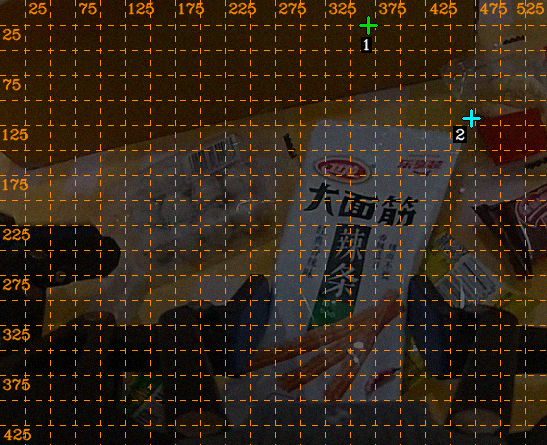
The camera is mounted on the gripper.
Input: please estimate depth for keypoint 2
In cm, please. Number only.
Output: 20
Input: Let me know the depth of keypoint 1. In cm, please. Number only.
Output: 19
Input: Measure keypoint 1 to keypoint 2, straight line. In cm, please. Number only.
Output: 7
